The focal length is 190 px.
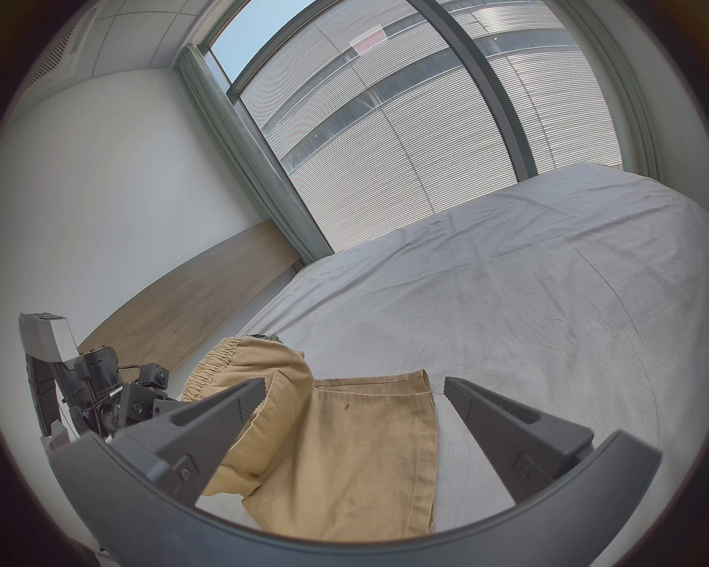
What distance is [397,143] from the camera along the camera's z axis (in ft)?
3.09

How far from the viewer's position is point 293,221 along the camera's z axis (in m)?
1.29

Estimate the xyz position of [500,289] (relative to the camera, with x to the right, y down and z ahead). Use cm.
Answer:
(26.6, 1.0, 29.4)

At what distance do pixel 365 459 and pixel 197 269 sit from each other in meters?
1.14

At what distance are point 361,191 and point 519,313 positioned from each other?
1.15 m

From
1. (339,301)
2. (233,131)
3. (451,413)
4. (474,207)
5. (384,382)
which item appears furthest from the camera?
(233,131)

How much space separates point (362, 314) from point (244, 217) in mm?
1273

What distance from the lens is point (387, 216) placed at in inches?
47.15

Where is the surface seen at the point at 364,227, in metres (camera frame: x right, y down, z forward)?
(0.075, -0.384, 1.288)

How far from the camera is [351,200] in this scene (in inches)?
48.38

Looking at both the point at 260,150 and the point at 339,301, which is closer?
the point at 339,301

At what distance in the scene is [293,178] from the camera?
1294mm

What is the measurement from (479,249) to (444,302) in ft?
0.68

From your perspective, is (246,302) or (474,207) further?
(246,302)

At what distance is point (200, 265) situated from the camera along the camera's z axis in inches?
34.87

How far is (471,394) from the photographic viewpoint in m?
0.07

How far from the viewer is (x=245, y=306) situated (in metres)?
1.04

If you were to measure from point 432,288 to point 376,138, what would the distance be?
1028 millimetres

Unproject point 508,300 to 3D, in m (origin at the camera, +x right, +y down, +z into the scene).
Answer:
(0.259, 0.028, 0.266)

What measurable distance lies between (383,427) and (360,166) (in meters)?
1.27

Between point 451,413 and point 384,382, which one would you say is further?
point 384,382

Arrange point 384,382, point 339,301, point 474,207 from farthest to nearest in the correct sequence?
point 474,207
point 339,301
point 384,382

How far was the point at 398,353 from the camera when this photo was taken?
313 mm
